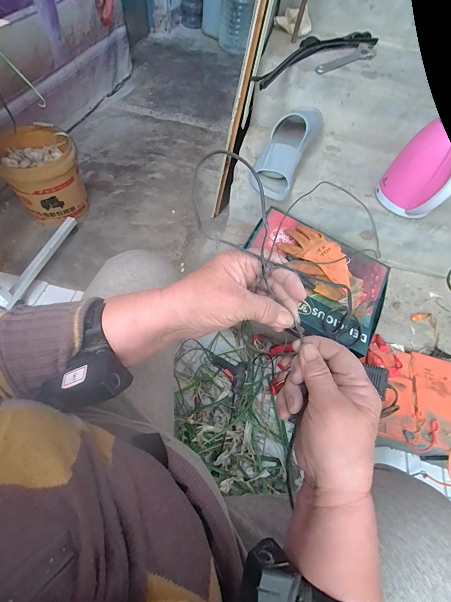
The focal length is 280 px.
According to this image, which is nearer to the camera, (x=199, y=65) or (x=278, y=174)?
(x=278, y=174)

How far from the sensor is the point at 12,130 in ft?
3.189

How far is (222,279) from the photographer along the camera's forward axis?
0.769 feet

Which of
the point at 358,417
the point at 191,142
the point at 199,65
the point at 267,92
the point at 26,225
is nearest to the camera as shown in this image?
the point at 358,417

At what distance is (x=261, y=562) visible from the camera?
191mm

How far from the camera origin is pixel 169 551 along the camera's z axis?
203 millimetres

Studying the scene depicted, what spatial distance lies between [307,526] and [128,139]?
162.1 centimetres

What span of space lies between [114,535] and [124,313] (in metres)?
0.155

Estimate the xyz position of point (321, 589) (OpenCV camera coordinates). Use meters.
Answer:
(0.066, 0.197, 0.192)

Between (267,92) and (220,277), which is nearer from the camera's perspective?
(220,277)

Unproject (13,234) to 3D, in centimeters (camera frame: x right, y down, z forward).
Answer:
(-79.2, -24.9, 104.6)

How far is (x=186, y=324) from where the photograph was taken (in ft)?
0.785

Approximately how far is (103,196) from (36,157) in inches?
10.07

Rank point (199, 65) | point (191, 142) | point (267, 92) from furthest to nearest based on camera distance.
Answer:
point (199, 65)
point (191, 142)
point (267, 92)

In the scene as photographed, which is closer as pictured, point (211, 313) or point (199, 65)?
point (211, 313)

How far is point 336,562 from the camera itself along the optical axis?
0.629ft

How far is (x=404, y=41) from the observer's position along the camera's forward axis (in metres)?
0.814

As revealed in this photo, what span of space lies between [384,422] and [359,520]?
0.548m

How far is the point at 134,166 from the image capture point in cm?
129.5

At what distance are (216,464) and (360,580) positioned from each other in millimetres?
547

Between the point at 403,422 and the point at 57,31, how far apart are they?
1861mm

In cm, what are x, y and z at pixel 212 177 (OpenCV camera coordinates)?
(-6.2, -57.1, 128.9)

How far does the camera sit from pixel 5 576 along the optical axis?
13.3 centimetres
